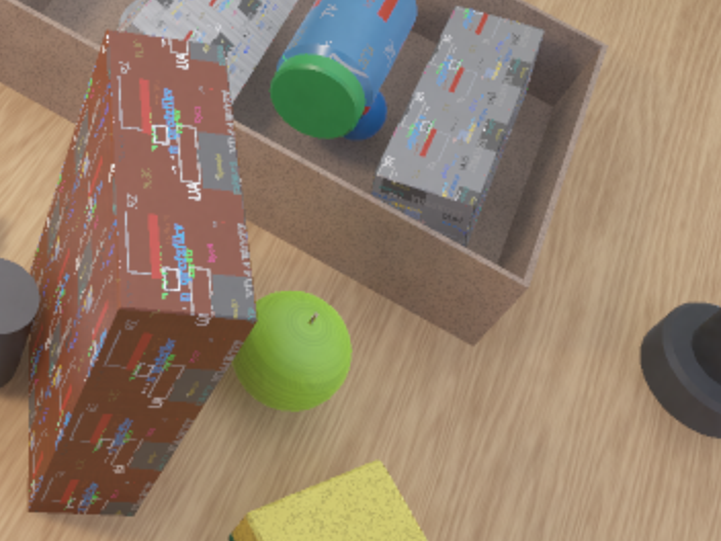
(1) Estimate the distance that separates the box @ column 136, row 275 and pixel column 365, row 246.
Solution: 31.8 centimeters
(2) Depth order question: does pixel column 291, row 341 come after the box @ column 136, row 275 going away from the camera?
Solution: Yep
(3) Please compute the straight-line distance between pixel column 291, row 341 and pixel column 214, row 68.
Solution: 18.8 centimeters
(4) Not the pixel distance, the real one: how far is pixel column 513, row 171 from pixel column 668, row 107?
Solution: 19.3 centimeters
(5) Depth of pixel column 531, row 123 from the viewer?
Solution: 96.7 centimeters
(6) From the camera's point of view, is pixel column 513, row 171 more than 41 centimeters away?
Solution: Yep
